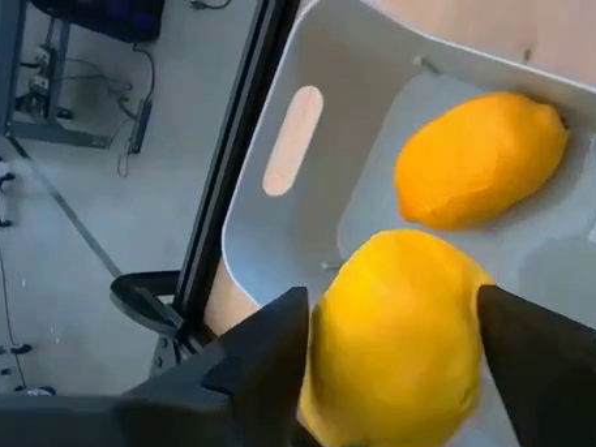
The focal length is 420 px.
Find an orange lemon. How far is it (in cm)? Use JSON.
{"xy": [480, 155], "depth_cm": 17.0}
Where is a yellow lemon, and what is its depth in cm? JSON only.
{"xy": [397, 342], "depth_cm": 9.1}
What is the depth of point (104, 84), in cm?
249.8
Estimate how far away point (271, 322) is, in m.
0.084
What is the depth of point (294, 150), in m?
0.225
